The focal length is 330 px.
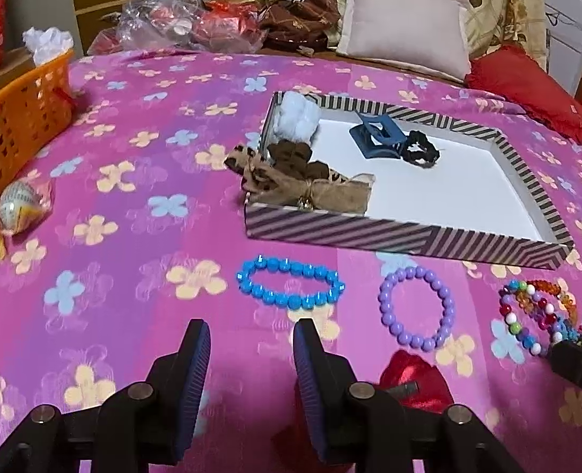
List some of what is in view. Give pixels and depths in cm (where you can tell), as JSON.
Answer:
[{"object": "white scrunchie", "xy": [296, 120], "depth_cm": 33.7}, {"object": "black scrunchie", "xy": [422, 148]}, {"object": "red bow clip", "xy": [414, 380], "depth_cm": 17.3}, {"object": "striped tray", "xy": [403, 234], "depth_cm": 24.9}, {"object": "leopard bow", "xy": [307, 190], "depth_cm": 27.2}, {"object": "purple bead bracelet", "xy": [417, 306]}]

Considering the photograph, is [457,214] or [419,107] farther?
[419,107]

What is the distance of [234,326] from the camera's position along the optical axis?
21.3cm

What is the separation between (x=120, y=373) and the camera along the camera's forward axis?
17.8 cm

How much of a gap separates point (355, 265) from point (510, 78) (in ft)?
2.64

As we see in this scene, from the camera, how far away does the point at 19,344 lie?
0.576 ft

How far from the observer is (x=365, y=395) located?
7.5cm

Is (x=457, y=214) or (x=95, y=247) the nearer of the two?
(x=95, y=247)

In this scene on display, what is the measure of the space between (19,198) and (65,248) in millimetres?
75

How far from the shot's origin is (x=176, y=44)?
73.2 centimetres

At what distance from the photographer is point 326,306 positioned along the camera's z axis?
0.752 ft

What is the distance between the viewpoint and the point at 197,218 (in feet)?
0.92

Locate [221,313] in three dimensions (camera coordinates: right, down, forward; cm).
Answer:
(-4.7, 5.3, 21.9)

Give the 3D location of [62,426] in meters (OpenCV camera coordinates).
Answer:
(-0.055, 0.047, 0.056)

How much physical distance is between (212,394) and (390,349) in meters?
0.12

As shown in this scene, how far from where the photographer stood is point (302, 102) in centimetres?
35.4

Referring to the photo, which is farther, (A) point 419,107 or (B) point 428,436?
(A) point 419,107
